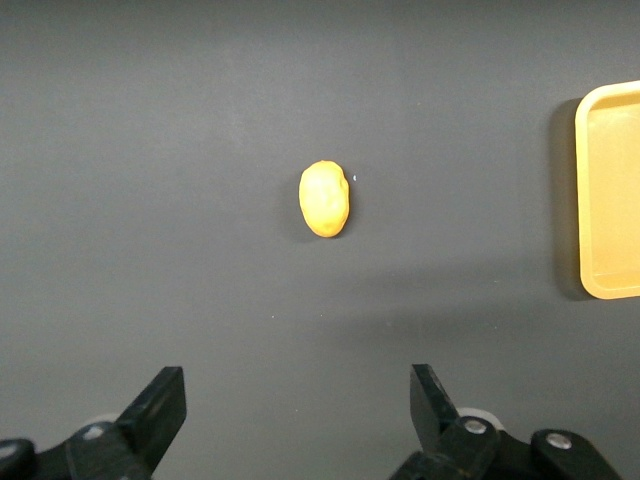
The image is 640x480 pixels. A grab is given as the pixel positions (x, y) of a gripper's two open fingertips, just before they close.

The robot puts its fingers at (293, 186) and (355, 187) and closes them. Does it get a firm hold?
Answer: Yes

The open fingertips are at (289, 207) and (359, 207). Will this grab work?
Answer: Yes

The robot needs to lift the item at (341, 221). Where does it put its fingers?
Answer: [[293, 199], [356, 199]]

